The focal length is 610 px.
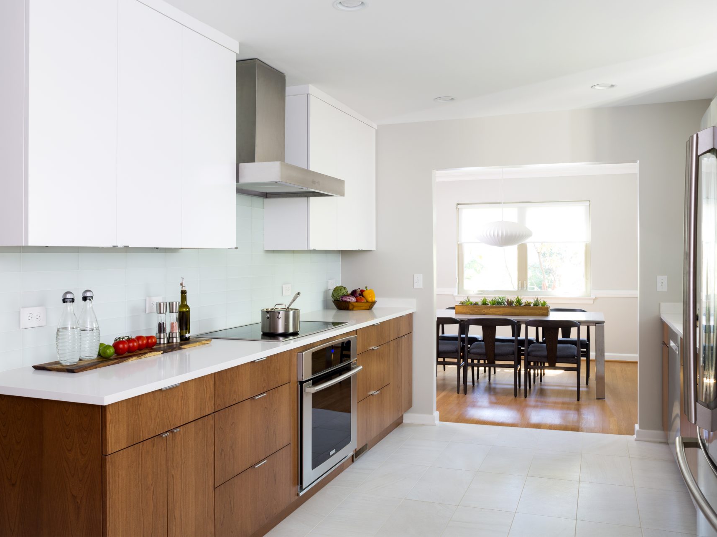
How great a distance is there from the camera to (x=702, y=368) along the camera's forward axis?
1.34m

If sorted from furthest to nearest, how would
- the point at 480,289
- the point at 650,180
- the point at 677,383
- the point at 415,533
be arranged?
the point at 480,289 > the point at 650,180 > the point at 677,383 > the point at 415,533

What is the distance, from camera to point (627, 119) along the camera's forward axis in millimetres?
4360

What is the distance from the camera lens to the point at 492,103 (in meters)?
4.28

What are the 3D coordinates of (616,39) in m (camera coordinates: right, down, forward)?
(1.28, -1.14, 3.05)

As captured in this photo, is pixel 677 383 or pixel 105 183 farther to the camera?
pixel 677 383

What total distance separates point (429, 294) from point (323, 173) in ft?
4.93

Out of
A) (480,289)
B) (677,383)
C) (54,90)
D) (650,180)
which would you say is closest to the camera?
(54,90)

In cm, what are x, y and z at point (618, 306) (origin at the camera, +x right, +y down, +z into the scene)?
(326, 48, 774)

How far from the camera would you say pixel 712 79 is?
12.2 feet

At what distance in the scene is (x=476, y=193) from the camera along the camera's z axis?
834 cm

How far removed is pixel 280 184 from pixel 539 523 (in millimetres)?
2144

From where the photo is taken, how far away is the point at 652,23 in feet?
9.38

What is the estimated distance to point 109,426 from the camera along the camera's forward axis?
178 cm

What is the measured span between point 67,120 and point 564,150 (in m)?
3.53

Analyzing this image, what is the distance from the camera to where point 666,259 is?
424 centimetres

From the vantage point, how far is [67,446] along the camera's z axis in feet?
6.03

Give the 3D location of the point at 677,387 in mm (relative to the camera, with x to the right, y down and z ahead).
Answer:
(1809, 676, 3502)

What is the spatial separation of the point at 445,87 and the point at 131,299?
235 cm

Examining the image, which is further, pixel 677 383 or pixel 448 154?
pixel 448 154

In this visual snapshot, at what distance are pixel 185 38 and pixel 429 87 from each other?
5.68ft

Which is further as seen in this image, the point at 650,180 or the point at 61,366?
the point at 650,180

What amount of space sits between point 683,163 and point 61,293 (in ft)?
12.8
